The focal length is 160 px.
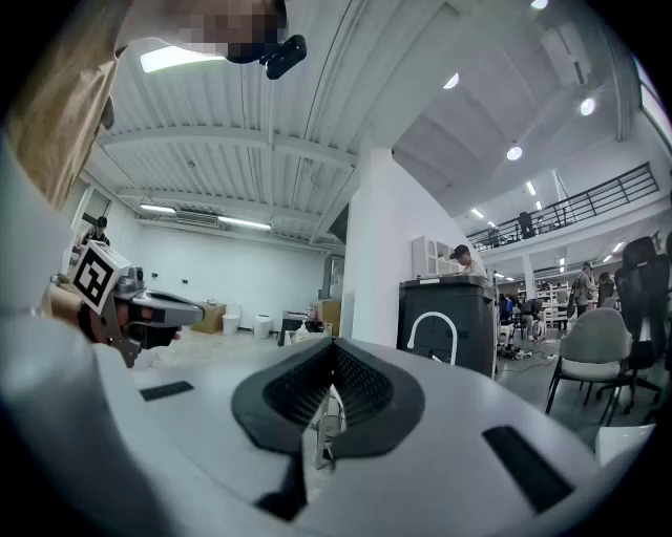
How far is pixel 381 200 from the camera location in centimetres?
115.9

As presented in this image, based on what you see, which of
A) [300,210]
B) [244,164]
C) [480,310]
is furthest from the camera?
[300,210]

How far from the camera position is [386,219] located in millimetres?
1136

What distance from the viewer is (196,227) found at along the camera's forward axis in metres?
3.450

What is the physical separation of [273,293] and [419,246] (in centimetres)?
365.9

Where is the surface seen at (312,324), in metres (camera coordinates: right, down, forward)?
(-0.298, 0.787, 1.932)

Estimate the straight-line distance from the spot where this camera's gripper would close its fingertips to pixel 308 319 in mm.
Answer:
2165

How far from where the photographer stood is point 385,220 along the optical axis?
1.130m

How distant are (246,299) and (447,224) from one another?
5142 millimetres

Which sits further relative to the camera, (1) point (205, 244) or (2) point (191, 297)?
(1) point (205, 244)

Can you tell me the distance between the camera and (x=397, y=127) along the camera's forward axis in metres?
1.103

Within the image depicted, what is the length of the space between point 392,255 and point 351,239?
3.630 feet

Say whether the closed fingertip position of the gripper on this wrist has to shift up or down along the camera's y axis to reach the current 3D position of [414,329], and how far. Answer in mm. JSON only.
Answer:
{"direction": "down", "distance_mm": 258}

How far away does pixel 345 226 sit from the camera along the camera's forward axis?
323.2 centimetres

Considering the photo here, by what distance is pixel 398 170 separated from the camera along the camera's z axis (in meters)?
2.703

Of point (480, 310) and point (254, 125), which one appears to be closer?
point (480, 310)

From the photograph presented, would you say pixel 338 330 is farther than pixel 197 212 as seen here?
No

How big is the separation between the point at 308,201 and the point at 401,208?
66.66 inches

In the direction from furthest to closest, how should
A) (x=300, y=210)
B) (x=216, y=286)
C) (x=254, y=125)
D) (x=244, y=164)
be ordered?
(x=216, y=286) > (x=300, y=210) > (x=244, y=164) > (x=254, y=125)

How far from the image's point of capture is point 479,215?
4577 mm

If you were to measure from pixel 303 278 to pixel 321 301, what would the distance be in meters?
2.493

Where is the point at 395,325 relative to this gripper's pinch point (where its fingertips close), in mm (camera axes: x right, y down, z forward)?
(406, 369, 880)

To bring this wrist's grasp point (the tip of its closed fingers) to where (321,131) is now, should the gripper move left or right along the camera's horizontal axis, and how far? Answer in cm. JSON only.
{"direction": "left", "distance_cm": 14.8}

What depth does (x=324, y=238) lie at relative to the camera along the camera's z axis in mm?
4027

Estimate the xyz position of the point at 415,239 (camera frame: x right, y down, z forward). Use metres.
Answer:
(1.262, -0.372, 2.351)

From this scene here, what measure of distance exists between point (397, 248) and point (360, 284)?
15.00 inches

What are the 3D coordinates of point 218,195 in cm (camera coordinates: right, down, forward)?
(-242.9, -140.5, 271.6)
